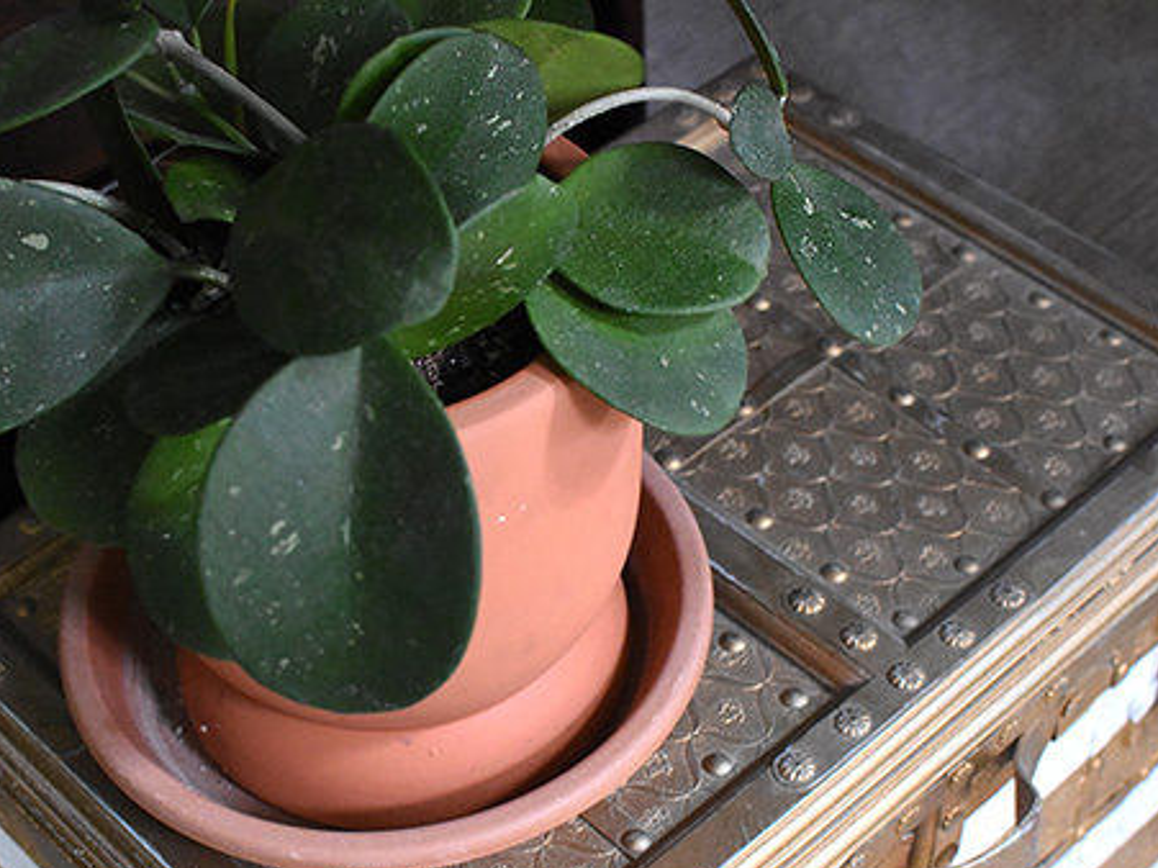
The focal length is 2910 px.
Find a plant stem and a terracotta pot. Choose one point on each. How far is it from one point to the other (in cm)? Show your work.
Plant stem: at (638, 98), depth: about 86.1 cm
Terracotta pot: at (268, 835), depth: about 89.9 cm
Offset in the image plane: about 24.9 cm
Depth offset = 89.9 - 86.1 = 3.8 cm
Distance = sqrt(offset in the image plane^2 + depth offset^2) = sqrt(24.9^2 + 3.8^2) = 25.2 cm
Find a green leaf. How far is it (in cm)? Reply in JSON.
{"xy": [342, 535], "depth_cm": 78.1}
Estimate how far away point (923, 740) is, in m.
0.98
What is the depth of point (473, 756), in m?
0.93
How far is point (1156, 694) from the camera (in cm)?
112.3
